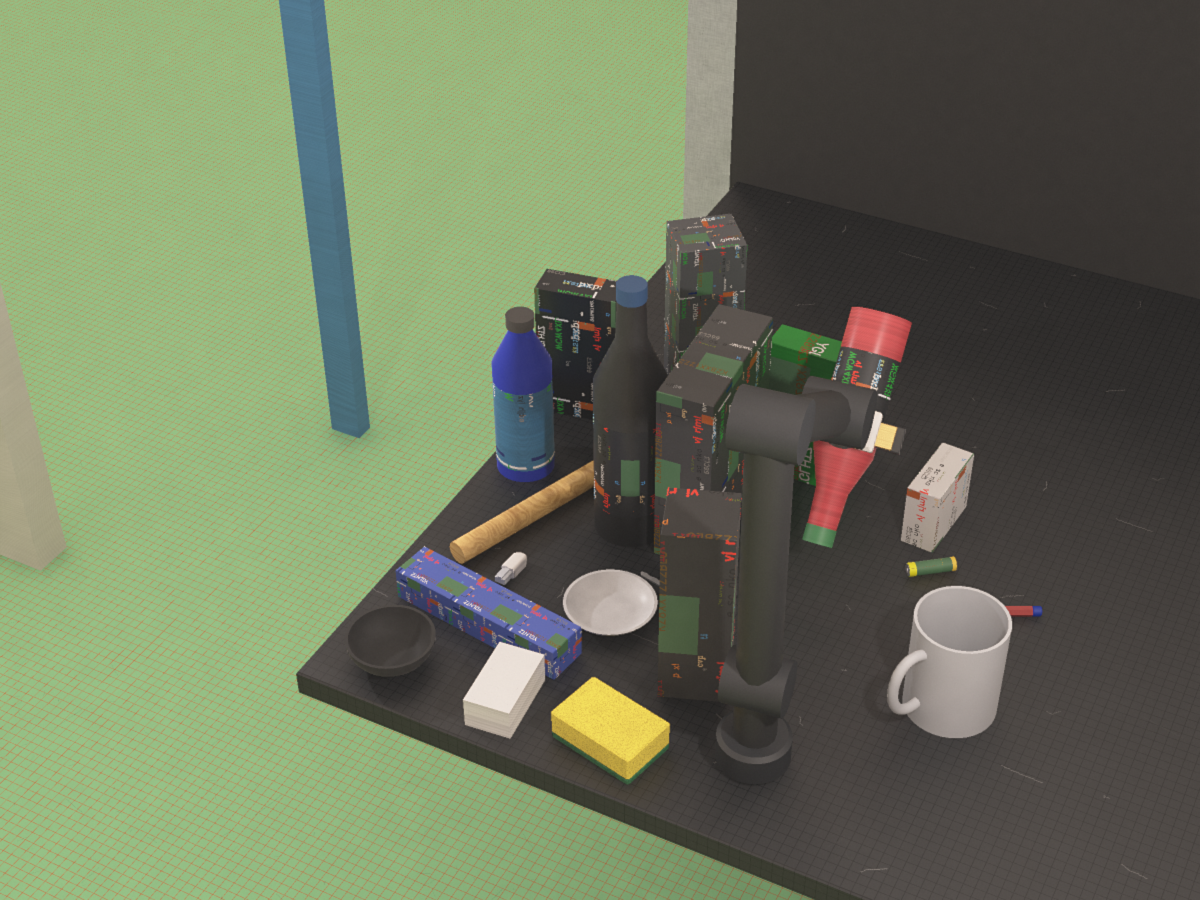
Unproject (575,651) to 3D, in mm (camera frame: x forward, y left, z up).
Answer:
(1788, 24, -194)

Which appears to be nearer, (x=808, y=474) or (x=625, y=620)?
(x=625, y=620)

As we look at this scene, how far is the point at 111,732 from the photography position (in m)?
2.847

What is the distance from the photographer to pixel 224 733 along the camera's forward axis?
9.330 feet

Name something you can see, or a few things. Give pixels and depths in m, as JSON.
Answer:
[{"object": "bottle", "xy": [626, 424], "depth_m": 1.820}]

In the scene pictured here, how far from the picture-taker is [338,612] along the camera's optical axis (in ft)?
10.007

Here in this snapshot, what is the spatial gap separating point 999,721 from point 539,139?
2.761 m

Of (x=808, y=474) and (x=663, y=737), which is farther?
(x=808, y=474)

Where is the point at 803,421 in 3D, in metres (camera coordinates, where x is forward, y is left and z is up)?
(1.408, -0.154, 0.022)

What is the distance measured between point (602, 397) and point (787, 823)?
17.76 inches

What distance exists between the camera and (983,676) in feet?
5.466

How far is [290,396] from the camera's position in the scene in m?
3.509

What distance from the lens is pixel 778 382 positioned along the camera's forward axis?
6.356ft

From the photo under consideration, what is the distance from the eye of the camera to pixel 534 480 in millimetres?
2005

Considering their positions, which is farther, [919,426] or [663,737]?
[919,426]

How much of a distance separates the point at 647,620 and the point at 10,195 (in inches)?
107.95

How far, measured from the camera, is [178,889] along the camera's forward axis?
261.5 cm

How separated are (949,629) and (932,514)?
0.568 feet
